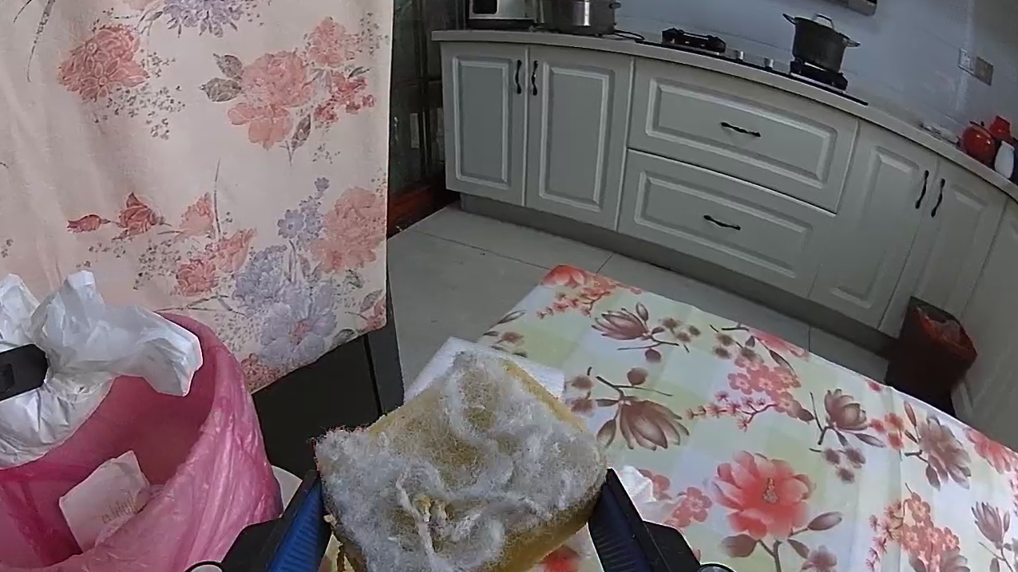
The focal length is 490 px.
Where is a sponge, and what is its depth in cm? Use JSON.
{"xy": [461, 495], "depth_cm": 10.1}
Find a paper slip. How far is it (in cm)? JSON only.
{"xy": [111, 499], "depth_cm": 32.5}
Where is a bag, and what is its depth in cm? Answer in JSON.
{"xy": [74, 367], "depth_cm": 14.6}
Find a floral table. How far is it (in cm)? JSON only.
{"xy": [816, 511], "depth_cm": 25.8}
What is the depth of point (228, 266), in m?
0.49
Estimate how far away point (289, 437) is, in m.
0.71
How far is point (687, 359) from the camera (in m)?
0.38
